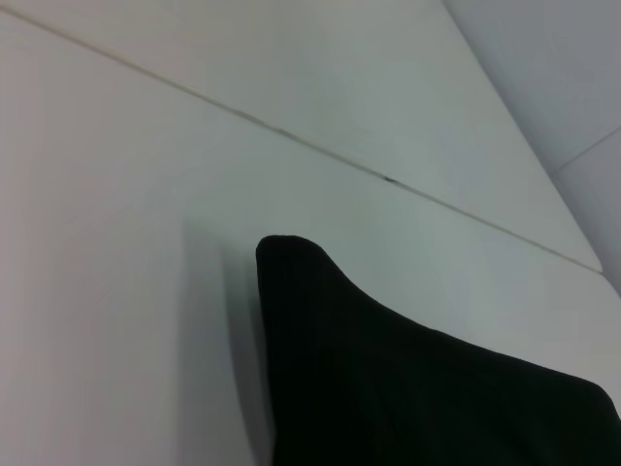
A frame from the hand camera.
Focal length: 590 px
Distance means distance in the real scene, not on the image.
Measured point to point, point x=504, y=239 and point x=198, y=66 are 33 cm apart.
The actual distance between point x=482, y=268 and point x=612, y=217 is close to 40 cm.
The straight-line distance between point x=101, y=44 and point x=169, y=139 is 6 cm.
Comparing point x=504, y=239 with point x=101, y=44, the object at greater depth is point x=504, y=239.
